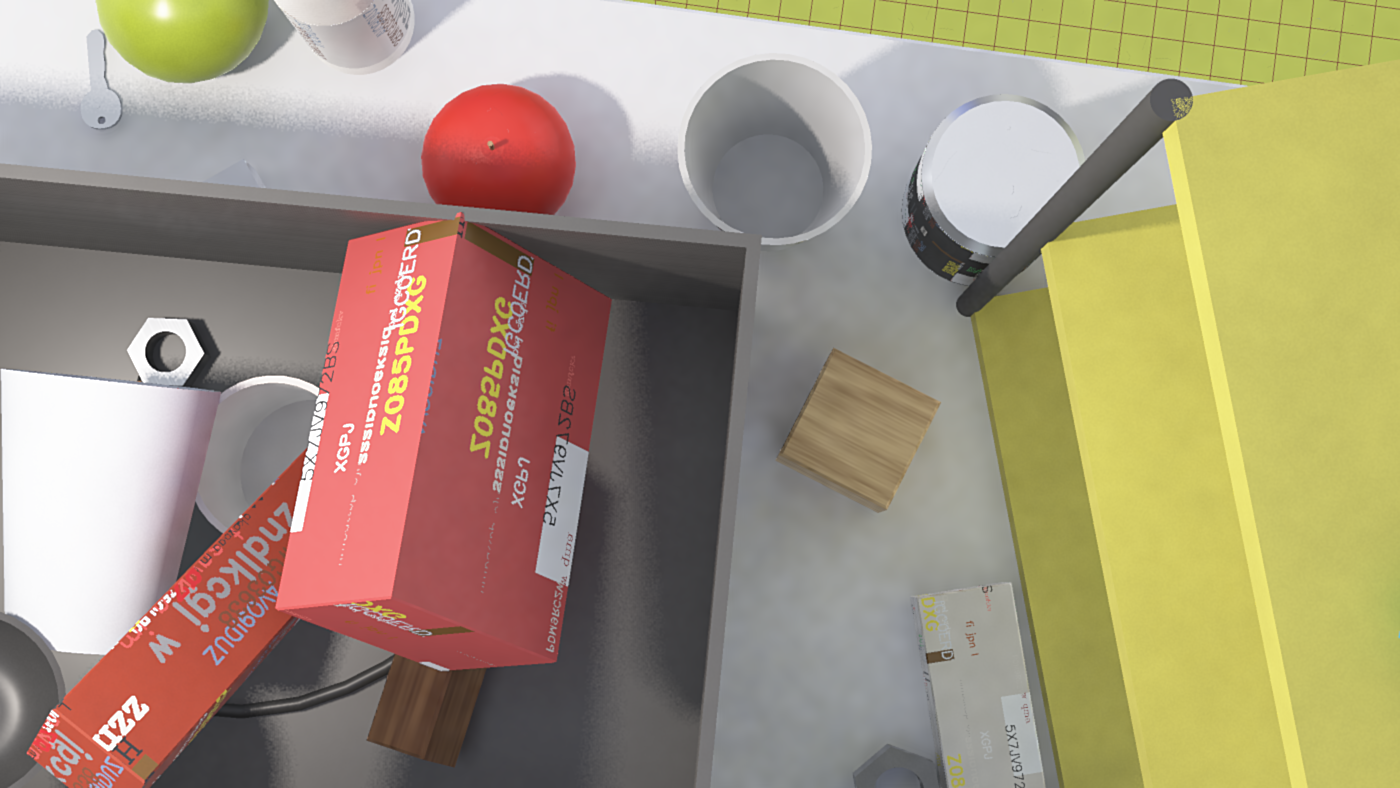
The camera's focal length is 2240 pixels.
- the block @ (858, 431) camera depth: 1.04 meters
- larger camera distance the spot at (54, 692) or the spot at (676, 697): the spot at (676, 697)
- the box @ (448, 449) to the spot at (378, 738) dist: 0.24 meters
